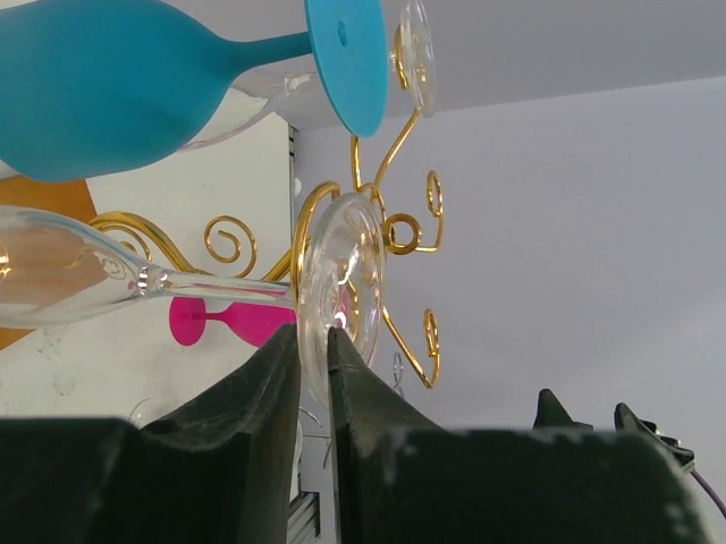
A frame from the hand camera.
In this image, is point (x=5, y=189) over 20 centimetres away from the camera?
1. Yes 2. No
1
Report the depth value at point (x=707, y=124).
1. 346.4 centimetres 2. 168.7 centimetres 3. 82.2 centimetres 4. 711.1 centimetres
3
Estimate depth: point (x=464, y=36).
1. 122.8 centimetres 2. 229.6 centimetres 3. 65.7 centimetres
3
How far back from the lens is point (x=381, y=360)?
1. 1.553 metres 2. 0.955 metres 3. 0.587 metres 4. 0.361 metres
2
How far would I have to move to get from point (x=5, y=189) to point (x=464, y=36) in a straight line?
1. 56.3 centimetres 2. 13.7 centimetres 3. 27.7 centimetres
1
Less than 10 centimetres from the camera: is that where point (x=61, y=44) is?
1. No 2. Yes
1
